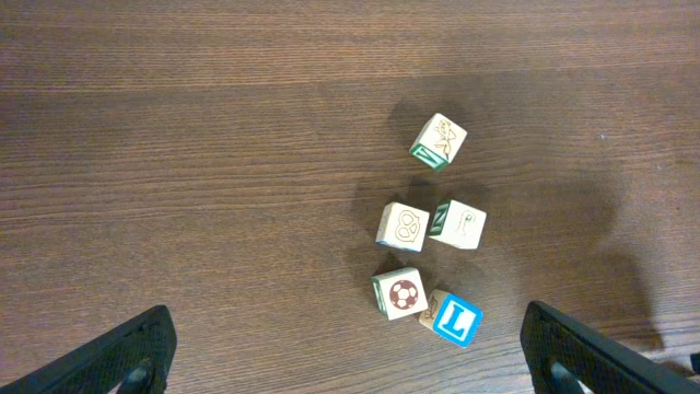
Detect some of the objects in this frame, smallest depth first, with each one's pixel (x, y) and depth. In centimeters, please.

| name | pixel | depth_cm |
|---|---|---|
| white wooden block | [399, 292] | 25.7 |
| white wooden block | [446, 314] | 25.8 |
| white wooden block | [401, 227] | 26.5 |
| white wooden block | [458, 224] | 27.1 |
| white wooden block | [439, 141] | 27.9 |

